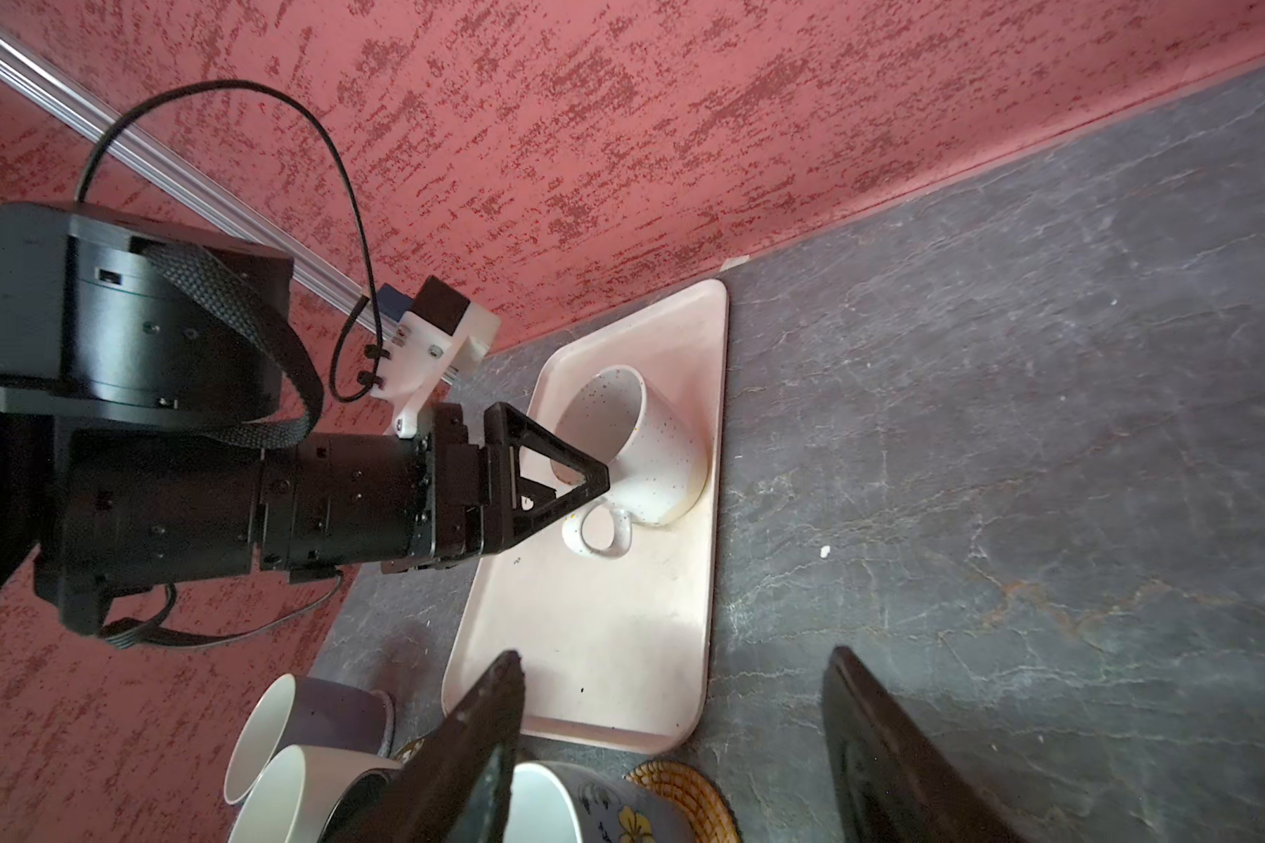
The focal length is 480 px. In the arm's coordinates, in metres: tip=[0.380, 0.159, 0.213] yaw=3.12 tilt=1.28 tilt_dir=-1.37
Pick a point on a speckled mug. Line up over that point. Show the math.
Speckled mug: pixel (620, 419)
Spot straight below the gripper: (921, 780)
Error right in the image: about -0.137 m
Error up in the image: about 0.225 m
Image right, in the arm's axes = (cos(yaw), sin(yaw)) = (cos(3.12), sin(3.12)) = (-1.000, 0.022)
Image up, in the arm's axes = (-sin(yaw), cos(yaw)) = (-0.022, -1.000)
Move = error right * image right + error up * image up = -0.137 * (-1.000, 0.022) + 0.225 * (-0.022, -1.000) = (0.132, -0.228) m
New position = tip + move = (0.380, 0.159) + (0.132, -0.228) = (0.512, -0.069) m
Length of the move = sqrt(0.132^2 + (-0.228)^2) = 0.263 m
Lined up before moving (within 0.02 m)? 0.263 >= 0.02, so no
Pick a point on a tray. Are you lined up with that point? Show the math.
Tray: pixel (606, 624)
Spot straight below the gripper: (921, 780)
Error right in the image: about -0.190 m
Error up in the image: about 0.102 m
Image right, in the arm's axes = (cos(yaw), sin(yaw)) = (cos(3.12), sin(3.12)) = (-1.000, 0.022)
Image up, in the arm's axes = (-sin(yaw), cos(yaw)) = (-0.022, -1.000)
Move = error right * image right + error up * image up = -0.190 * (-1.000, 0.022) + 0.102 * (-0.022, -1.000) = (0.188, -0.106) m
New position = tip + move = (0.380, 0.159) + (0.188, -0.106) = (0.568, 0.053) m
Length of the move = sqrt(0.188^2 + (-0.106)^2) = 0.216 m
Lined up (within 0.02 m)? 0.216 >= 0.02, so no
